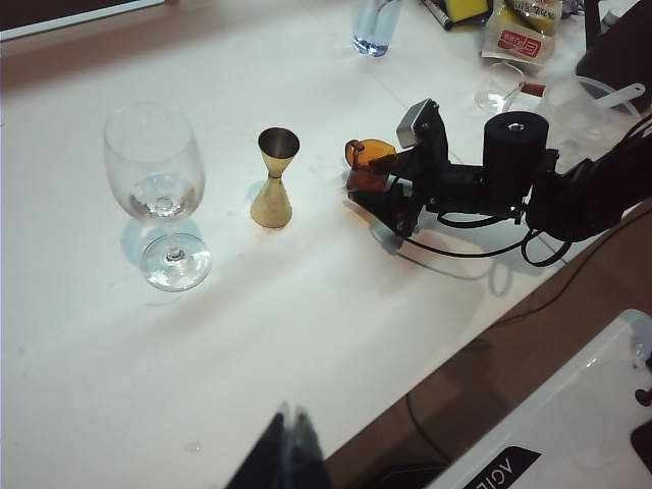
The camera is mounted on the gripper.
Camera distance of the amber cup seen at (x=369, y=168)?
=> 58.4 centimeters
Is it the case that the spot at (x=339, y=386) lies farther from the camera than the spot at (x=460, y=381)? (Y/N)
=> N
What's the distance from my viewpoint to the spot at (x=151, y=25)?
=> 72.1 centimeters
